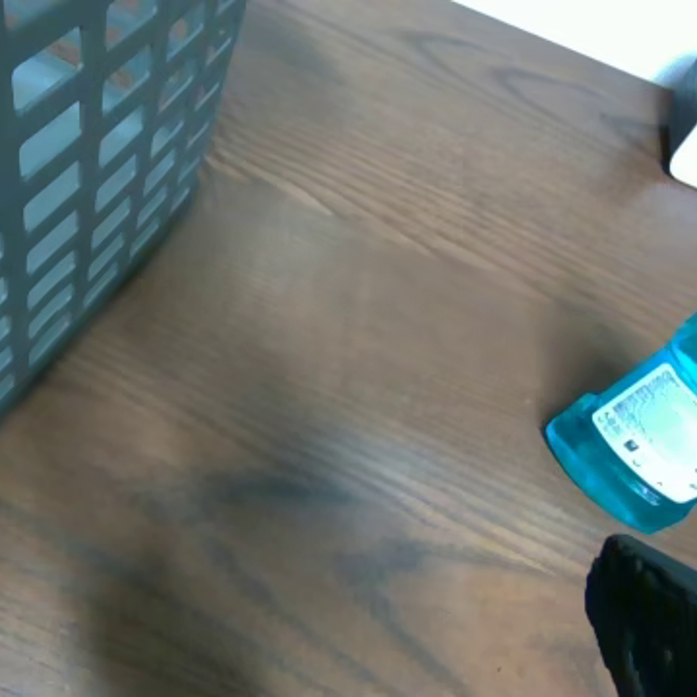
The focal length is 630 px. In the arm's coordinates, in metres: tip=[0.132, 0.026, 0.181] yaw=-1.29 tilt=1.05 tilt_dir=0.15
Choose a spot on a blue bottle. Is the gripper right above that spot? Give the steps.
Blue bottle: pixel (696, 405)
Where the gripper would land: (170, 688)
Error right in the picture ≈ 0.207 m
Error up in the picture ≈ 0.105 m
Picture right, in the arm's axes = (cos(yaw), sin(yaw)) = (cos(-1.29), sin(-1.29)) = (0.277, -0.961)
Picture up, in the arm's axes = (-sin(yaw), cos(yaw)) = (0.961, 0.277)
Move = error right · picture right + error up · picture up = 0.207 · (0.277, -0.961) + 0.105 · (0.961, 0.277) = (0.158, -0.170) m
Target = tip + move = (0.132, 0.026) + (0.158, -0.170) = (0.290, -0.144) m
Length of the move = √(0.158² + (-0.170)²) = 0.232 m
Lined up (within 0.02 m)? 0.232 ≥ 0.02, so no
